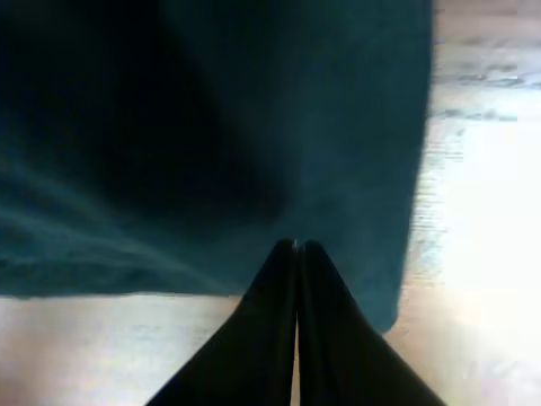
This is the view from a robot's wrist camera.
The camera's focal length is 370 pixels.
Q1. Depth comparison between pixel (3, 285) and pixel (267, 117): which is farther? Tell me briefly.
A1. Pixel (3, 285) is the farther one.

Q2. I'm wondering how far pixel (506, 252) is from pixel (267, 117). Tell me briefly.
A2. The distance is about 10.4 cm.

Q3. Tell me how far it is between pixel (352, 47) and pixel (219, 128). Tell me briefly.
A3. Straight line: 4.9 cm.

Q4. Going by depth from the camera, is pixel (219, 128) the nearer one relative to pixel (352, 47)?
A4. No

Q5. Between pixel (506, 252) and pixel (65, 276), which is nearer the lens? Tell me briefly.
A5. The closer one is pixel (506, 252).

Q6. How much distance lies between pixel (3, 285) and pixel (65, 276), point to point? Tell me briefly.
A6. It's about 4.0 cm.

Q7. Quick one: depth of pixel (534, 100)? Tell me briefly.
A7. Somewhere near 10.2 cm.

